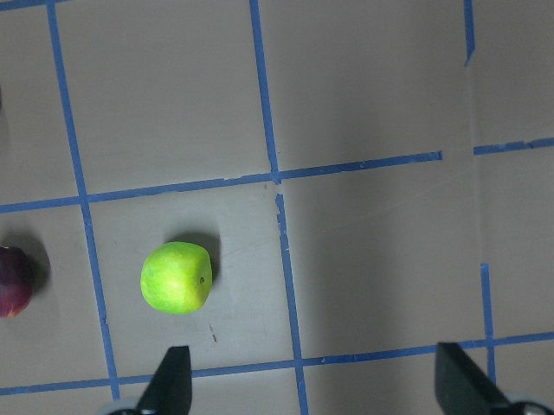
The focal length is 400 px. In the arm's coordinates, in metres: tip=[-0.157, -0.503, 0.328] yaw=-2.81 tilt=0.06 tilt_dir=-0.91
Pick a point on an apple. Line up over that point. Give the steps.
Apple: pixel (176, 276)
Where the gripper would land: (297, 240)
Error right in the image ≈ -0.131 m
Error up in the image ≈ -0.026 m
Image right, in the arm's axes = (cos(yaw), sin(yaw)) = (cos(-2.81), sin(-2.81)) = (-0.946, -0.326)
Image up, in the arm's axes = (-sin(yaw), cos(yaw)) = (0.326, -0.946)
Move = error right × image right + error up × image up = -0.131 × (-0.946, -0.326) + (-0.026) × (0.326, -0.946) = (0.115, 0.067) m
Target = tip + move = (-0.157, -0.503) + (0.115, 0.067) = (-0.042, -0.436) m
Length of the move = √(0.115² + 0.067²) = 0.133 m
Lined up to begin with (within 0.02 m)? 0.133 ≥ 0.02, so no
